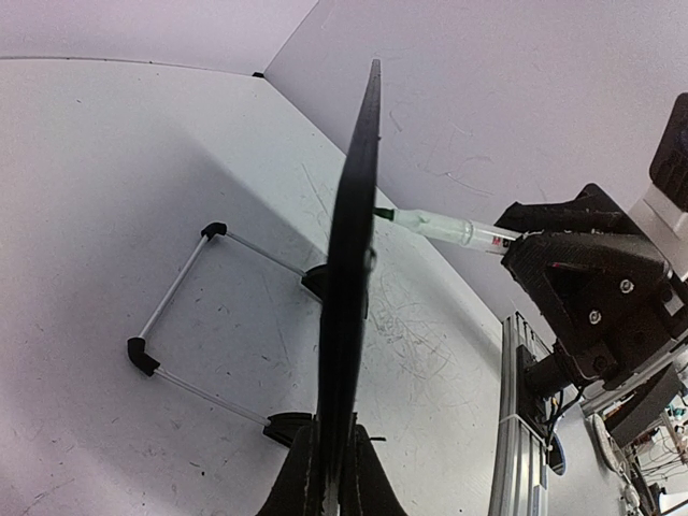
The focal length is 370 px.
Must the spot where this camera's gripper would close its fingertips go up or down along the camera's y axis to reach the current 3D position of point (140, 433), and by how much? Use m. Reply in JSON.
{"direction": "down", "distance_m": 0.051}

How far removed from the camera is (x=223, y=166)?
0.401 meters

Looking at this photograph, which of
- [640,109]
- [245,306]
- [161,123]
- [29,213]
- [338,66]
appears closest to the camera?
[29,213]

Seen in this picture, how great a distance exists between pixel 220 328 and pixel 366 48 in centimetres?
62.7

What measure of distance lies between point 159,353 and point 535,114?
672 mm

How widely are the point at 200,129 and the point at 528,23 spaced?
59.8cm

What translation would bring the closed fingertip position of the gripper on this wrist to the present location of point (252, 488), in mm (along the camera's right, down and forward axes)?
(-51, 93, 94)

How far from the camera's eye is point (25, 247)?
18.3 cm

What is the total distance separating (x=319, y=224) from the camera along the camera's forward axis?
1.498 ft

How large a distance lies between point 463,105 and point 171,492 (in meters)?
0.692

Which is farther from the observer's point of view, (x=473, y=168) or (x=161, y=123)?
(x=473, y=168)

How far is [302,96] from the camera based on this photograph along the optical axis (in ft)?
2.388

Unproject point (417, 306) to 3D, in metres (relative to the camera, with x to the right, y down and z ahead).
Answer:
(0.111, 0.075, 0.480)

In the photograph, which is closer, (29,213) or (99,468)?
(99,468)

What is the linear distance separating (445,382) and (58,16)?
2.151 ft

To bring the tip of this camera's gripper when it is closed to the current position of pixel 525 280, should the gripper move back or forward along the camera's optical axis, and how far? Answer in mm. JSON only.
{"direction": "forward", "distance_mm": 38}

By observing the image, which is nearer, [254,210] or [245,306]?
[245,306]

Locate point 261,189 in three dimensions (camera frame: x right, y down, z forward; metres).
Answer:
(-0.086, -0.073, 0.423)

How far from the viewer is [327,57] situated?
0.690 m

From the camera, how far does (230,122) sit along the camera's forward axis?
48.7 cm

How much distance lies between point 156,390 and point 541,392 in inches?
21.57

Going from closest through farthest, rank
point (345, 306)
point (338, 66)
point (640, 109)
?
1. point (345, 306)
2. point (640, 109)
3. point (338, 66)

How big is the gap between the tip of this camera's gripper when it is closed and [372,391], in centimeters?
23.6

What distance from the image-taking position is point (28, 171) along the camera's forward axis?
21.5 centimetres

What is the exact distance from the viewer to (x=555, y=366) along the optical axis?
48.0 centimetres

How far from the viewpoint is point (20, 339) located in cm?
15.0

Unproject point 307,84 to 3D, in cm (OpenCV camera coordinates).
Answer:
(-5.6, -35.2, 71.8)
